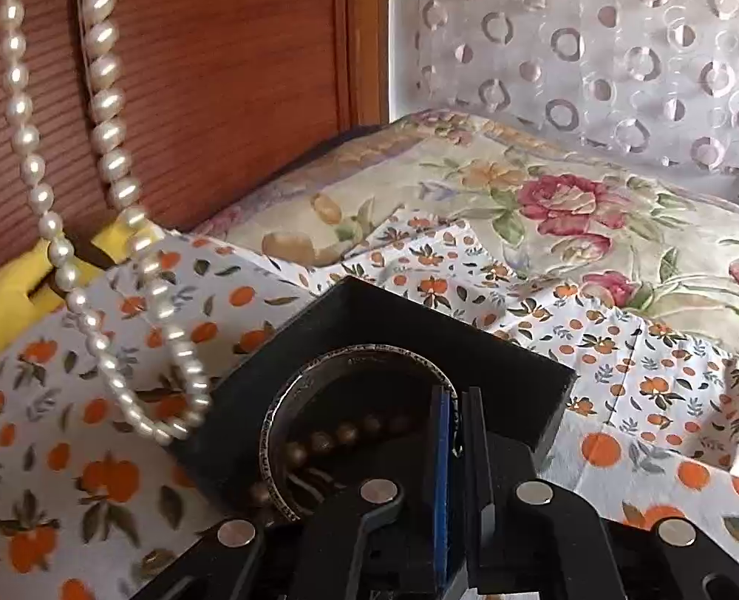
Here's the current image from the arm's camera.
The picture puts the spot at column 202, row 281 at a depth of 13.8 inches.
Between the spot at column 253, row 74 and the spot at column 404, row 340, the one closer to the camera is the spot at column 404, row 340.
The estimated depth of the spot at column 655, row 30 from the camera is 50.1 inches.
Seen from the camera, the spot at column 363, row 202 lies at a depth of 36.4 inches.
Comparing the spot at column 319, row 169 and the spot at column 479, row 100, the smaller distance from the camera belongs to the spot at column 319, row 169.
